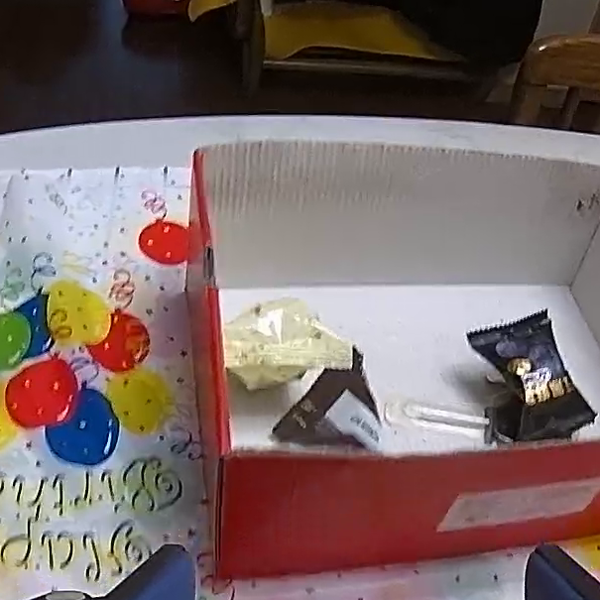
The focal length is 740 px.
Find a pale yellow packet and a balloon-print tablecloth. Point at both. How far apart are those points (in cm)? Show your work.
Pale yellow packet: pixel (281, 346), depth ≈ 37.4 cm
Balloon-print tablecloth: pixel (13, 416), depth ≈ 37.7 cm
Gap in the image plane ≈ 15.5 cm
Depth gap = 37.7 − 37.4 = 0.3 cm
Distance = √(gap in the image plane² + depth gap²) = √(15.5² + 0.3²) = 15.5 cm
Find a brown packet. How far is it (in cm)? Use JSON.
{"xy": [335, 411], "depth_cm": 38.3}
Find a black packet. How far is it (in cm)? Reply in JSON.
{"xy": [534, 381], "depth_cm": 40.9}
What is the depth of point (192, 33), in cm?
229.0
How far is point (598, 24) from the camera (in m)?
2.203
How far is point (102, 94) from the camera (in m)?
1.945
